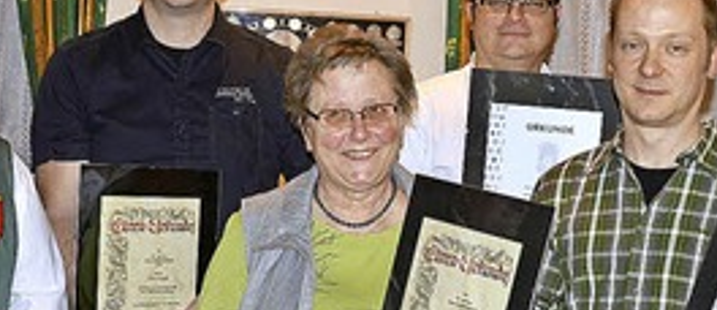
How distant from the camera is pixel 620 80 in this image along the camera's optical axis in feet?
7.62

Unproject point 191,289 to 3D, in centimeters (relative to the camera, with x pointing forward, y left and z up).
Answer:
(278, 35, -28)

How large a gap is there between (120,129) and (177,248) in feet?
1.04

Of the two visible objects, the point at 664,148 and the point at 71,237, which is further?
the point at 71,237

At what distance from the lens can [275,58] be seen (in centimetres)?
305

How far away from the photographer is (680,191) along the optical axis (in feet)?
7.45

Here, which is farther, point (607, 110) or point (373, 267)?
point (607, 110)

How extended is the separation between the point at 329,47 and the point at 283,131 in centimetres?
62

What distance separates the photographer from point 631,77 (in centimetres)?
229

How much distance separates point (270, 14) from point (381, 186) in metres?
3.06

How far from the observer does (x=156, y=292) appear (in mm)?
2727

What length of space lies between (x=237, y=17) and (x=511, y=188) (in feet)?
8.80

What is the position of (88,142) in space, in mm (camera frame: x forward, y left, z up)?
(2906, 584, 26)

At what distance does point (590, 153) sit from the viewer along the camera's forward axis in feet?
7.99

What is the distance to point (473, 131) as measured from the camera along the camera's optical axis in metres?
2.95

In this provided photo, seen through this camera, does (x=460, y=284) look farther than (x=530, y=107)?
No

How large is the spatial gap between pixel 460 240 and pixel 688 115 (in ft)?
1.46

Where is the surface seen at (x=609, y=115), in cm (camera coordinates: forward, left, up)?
(293, -54, 8)

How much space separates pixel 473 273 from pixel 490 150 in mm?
753

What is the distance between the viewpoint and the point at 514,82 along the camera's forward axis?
292cm

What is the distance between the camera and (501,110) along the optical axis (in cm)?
293
